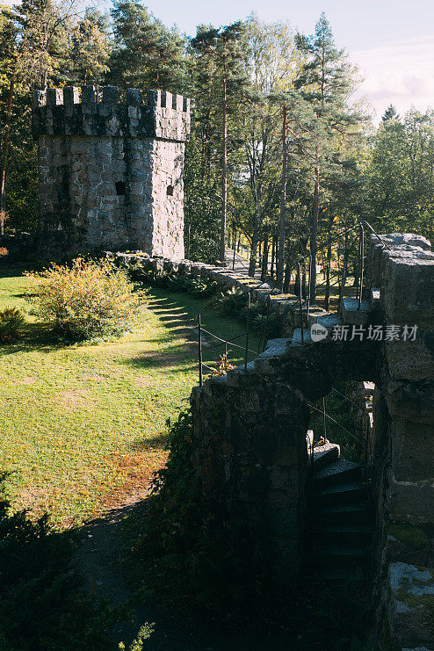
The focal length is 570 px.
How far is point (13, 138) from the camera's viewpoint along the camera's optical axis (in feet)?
93.9

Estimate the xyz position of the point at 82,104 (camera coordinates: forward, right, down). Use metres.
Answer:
(19.55, -4.58, -7.51)

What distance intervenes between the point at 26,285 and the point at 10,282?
926 millimetres

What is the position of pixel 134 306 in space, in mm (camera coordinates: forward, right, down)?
(15420, -2206, -518)

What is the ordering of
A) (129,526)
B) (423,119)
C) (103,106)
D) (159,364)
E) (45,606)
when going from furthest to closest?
1. (423,119)
2. (103,106)
3. (159,364)
4. (129,526)
5. (45,606)

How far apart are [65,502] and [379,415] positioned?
4.25 metres

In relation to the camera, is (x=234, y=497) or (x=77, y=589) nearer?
(x=77, y=589)

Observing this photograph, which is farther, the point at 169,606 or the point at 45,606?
the point at 169,606

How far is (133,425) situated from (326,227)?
928 inches

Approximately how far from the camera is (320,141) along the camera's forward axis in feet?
75.2

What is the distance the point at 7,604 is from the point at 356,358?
3997 mm

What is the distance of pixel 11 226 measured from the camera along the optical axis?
31037 millimetres

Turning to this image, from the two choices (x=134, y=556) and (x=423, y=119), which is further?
(x=423, y=119)

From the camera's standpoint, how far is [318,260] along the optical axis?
3407 cm

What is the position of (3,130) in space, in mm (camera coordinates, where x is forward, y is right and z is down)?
(27618, -10219, -9351)

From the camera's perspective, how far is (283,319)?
12.5 m

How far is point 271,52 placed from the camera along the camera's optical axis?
34.2 meters

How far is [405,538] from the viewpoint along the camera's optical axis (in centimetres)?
534

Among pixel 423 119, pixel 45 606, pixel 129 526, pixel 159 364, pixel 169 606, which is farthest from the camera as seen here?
pixel 423 119

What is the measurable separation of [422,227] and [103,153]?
14113 mm

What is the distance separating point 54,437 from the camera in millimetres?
9181

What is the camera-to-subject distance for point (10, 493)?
25.2 ft

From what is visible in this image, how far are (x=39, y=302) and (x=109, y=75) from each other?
21487mm
